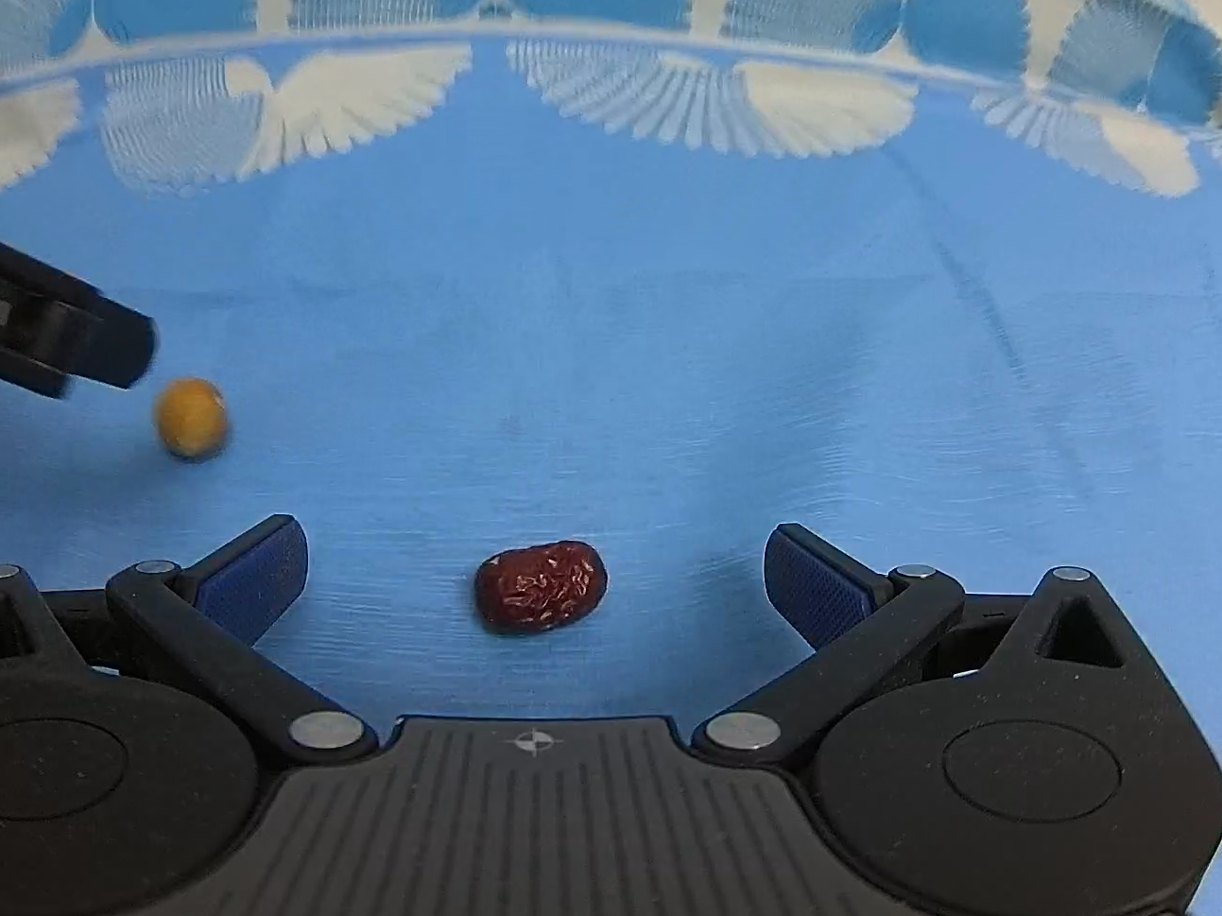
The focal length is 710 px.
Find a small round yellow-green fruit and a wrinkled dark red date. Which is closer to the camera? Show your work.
Small round yellow-green fruit: pixel (188, 410), depth ≈ 21.0 cm
Wrinkled dark red date: pixel (544, 585), depth ≈ 16.2 cm
Compare the depths: 16.2 < 21.0
Answer: wrinkled dark red date
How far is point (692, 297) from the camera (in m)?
0.261
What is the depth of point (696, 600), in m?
0.169
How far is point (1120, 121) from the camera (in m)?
0.417
